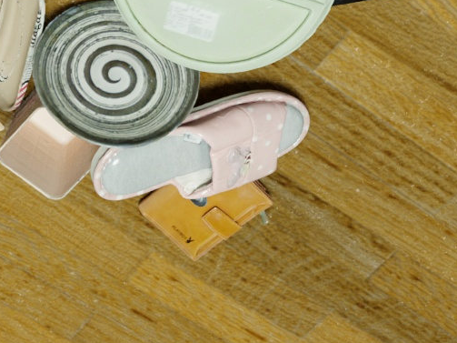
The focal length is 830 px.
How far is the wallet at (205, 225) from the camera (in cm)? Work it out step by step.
Opposite edges: (171, 241), (258, 181)
Physical size ≈ 12.9 cm
Apparent size = √((258 - 171)² + (241 - 181)²) = 106 px
Distance = focal length · physical size / apparent size = 830 · 12.9 / 106 = 101.0 cm
